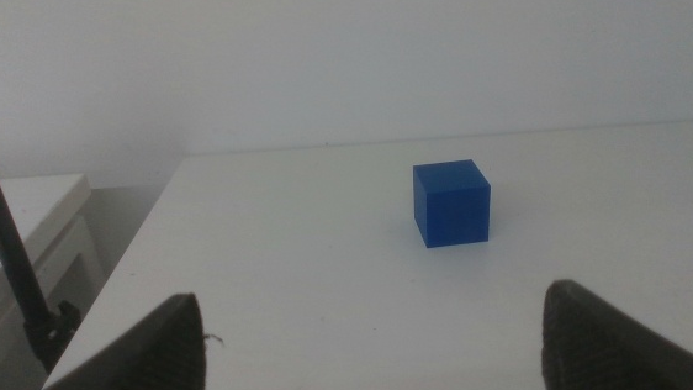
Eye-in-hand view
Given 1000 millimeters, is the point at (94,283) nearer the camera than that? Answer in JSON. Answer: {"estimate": true}
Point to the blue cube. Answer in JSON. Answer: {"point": [451, 204]}
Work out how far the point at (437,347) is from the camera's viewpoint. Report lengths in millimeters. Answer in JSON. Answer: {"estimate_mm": 349}
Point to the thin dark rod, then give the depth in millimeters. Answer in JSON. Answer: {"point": [1, 247], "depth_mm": 448}
